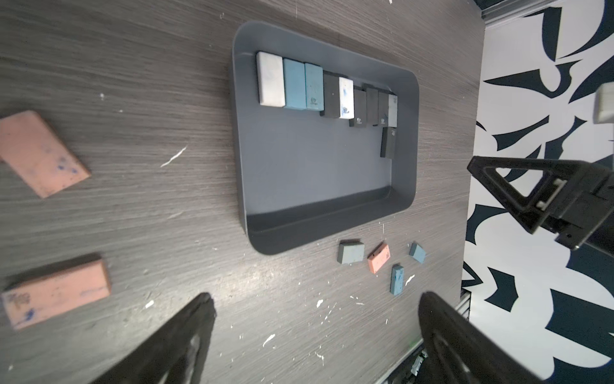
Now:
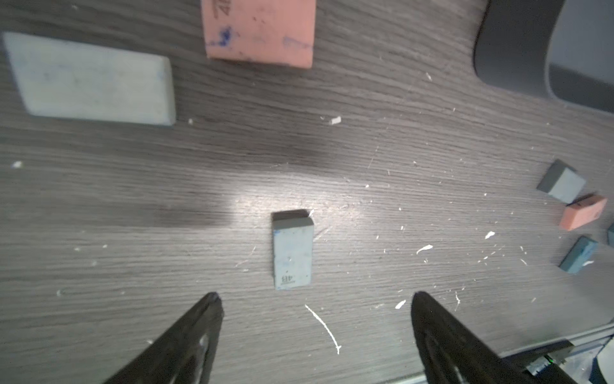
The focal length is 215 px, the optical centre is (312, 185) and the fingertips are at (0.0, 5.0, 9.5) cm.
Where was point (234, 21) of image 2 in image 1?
[36, 303]
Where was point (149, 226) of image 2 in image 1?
out of view
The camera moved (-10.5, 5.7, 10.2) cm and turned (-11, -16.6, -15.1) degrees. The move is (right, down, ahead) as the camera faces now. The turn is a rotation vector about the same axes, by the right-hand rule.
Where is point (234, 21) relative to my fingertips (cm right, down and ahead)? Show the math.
Same point in image 1: (36, 303)
Lens distortion: small, but non-square pixels can throw off triangulation
Depth by eye ≈ 8.5 cm
Right of the camera ≈ -3.1 cm
Down from the camera ≈ -6.1 cm
Offset = (right, down, depth) - fingertips = (-3.1, -6.1, 8.5) - (0.0, 5.0, 9.5) = (-3.1, -11.1, -1.0) cm
Between the fingers? no
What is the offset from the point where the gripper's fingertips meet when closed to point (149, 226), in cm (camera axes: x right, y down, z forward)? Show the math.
Same point in image 1: out of view, so can't triangulate
Depth by eye ≈ 11.1 cm
Right of the camera = (x - centre x) · depth / focal length = (149 - 312) · 11.1 / 215 = -8.4 cm
Down from the camera = (y - centre y) · depth / focal length = (226 - 185) · 11.1 / 215 = 2.1 cm
Offset = (right, down, depth) - fingertips = (-8.4, 2.1, 11.1) - (0.0, 5.0, 9.5) = (-8.4, -2.9, 1.6) cm
Between the fingers? no
